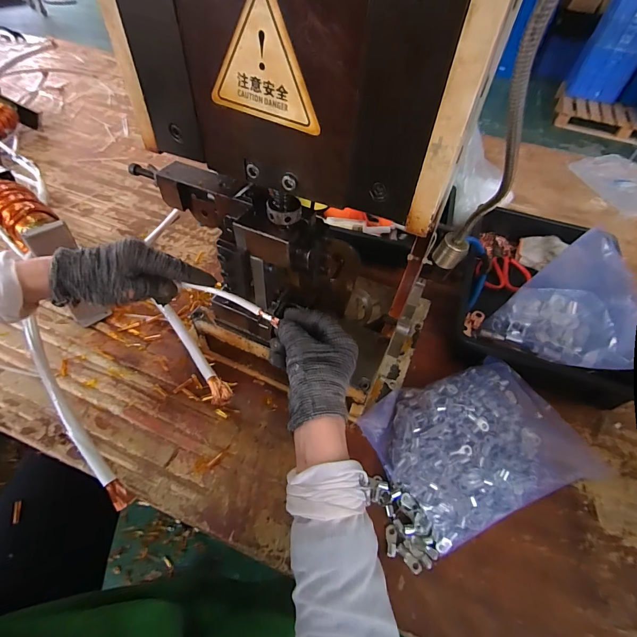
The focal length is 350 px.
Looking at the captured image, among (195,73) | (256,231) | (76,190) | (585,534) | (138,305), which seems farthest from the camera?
(76,190)

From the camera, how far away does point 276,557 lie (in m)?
0.35

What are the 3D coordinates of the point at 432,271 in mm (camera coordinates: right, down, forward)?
(214, -89, 652)

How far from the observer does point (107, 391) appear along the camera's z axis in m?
0.46

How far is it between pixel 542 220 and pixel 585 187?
340 millimetres

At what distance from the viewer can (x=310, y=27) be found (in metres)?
0.18

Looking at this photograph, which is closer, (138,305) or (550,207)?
(138,305)

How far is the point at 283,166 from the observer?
245mm

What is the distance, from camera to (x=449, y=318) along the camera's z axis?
563mm

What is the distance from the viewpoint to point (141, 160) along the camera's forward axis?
2.780 ft

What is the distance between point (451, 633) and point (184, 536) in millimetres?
854

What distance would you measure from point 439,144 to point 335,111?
0.07 m

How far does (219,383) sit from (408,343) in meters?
0.28

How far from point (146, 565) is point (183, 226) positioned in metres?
0.87

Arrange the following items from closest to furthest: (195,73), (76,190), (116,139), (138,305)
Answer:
(195,73) → (138,305) → (76,190) → (116,139)

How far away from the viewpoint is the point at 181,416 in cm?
44.1

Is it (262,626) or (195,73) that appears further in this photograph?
(262,626)

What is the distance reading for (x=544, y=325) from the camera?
1.618 ft

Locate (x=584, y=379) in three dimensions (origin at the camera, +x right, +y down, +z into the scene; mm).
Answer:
(329, 75, 429)

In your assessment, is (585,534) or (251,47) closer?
(251,47)

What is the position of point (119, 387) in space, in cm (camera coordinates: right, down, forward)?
(-26.5, 9.2, 46.1)

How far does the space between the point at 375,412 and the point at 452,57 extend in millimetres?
361

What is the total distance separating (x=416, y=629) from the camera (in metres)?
0.32
